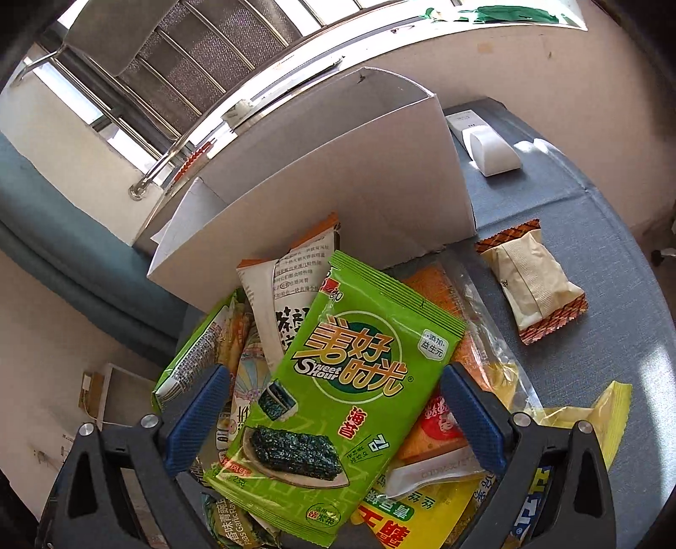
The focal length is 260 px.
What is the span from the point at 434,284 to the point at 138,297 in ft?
2.259

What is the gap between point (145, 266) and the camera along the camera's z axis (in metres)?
0.557

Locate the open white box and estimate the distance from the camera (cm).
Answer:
(338, 186), 15.2 cm

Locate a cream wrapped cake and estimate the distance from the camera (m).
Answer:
[532, 279], 0.127 m

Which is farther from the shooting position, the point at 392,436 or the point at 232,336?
the point at 232,336

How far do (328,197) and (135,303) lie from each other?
2.131 ft

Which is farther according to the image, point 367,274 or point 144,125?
point 144,125

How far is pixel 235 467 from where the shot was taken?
0.337ft

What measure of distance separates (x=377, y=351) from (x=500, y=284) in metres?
0.108

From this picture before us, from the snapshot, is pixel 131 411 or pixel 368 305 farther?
pixel 131 411

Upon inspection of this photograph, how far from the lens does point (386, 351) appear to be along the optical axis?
10.3 cm

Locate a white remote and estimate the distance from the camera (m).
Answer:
(486, 144), 0.187 m

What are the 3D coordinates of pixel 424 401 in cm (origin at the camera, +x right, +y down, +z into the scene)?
(3.9, 4.7, 9.9)

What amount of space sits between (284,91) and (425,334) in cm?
56.1

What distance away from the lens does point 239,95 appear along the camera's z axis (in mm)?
645

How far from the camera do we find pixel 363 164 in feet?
0.458

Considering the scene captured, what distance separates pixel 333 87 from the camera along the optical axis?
24.1cm

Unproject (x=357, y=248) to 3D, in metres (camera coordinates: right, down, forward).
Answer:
(0.019, -0.033, 0.199)

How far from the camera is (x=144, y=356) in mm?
786

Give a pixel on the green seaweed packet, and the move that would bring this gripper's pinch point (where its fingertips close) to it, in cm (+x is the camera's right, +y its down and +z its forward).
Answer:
[338, 401], offset (0.1, 1.1, -2.4)

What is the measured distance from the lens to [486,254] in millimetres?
161
